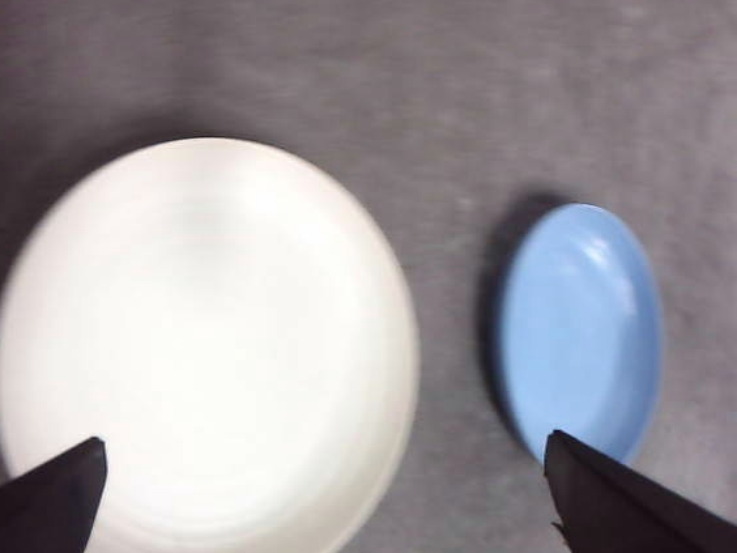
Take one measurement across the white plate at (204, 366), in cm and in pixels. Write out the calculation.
Real span ≈ 21.0 cm
Edges: (68, 192), (348, 542)
Span in pixels = √((348 − 68)² + (542 − 192)²) = 448 px
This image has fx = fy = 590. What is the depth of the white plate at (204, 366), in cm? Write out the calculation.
Depth = focal length × real span / span in pixels = 590 × 21.0 / 448 = 27.7 cm
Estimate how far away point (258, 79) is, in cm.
30.4
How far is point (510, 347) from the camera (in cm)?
39.5
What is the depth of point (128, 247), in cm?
26.0
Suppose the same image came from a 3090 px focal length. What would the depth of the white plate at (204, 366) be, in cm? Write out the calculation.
Depth = focal length × real span / span in pixels = 3090 × 21.0 / 448 = 144.8 cm
